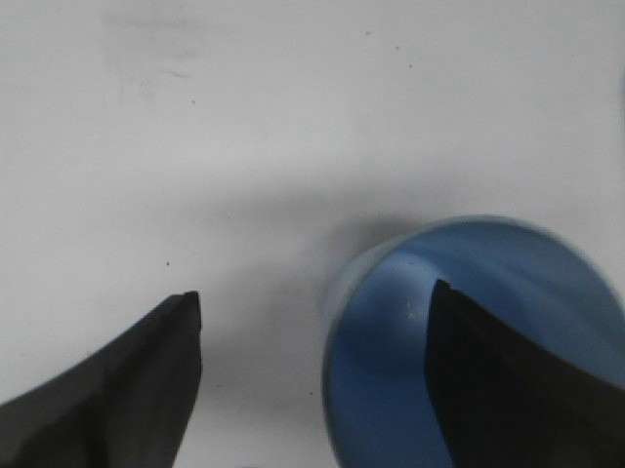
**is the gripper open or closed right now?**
it's open

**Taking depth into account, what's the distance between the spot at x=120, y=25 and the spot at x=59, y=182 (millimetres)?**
64 mm

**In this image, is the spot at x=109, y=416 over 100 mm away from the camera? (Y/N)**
N

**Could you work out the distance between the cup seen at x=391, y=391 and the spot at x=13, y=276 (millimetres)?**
143 mm

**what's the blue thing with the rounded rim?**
it looks like a blue cup or bowl, seen up close.

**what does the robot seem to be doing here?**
probably reaching for a blue object

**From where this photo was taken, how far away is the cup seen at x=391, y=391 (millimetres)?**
175 mm

